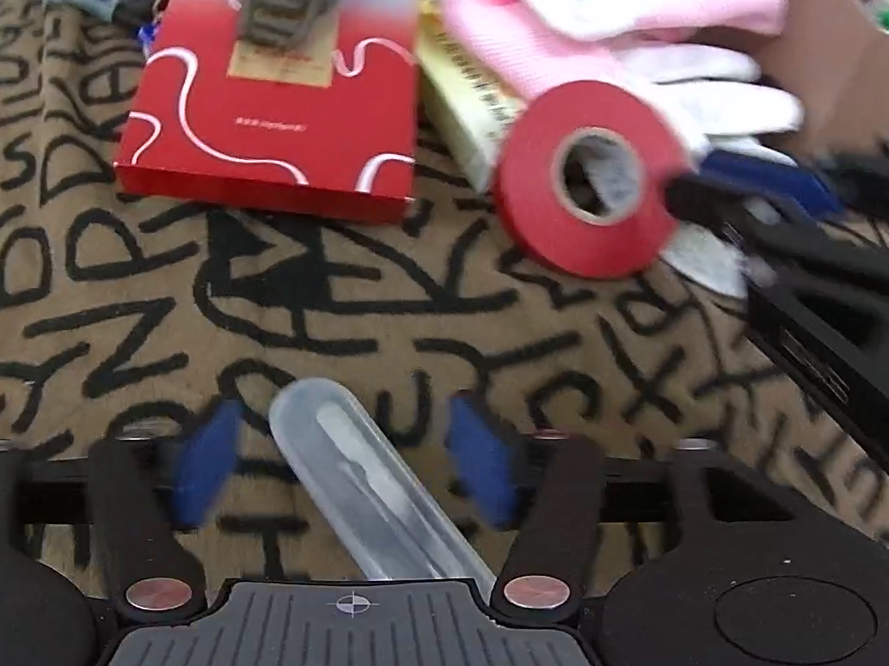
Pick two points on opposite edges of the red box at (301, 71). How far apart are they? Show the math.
Actual size ~ 10.1 cm
Opposite edges: (151, 53), (415, 86)
Apparent size = sqrt((415 - 151)**2 + (86 - 53)**2) = 266 px
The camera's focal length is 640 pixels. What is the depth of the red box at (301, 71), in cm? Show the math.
Depth = focal length * actual size / apparent size = 640 * 10.1 / 266 = 24.3 cm
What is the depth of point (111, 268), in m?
0.229
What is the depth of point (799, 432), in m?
0.195
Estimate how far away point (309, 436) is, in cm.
19.4
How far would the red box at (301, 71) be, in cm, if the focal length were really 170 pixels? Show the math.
Depth = focal length * actual size / apparent size = 170 * 10.1 / 266 = 6.5 cm
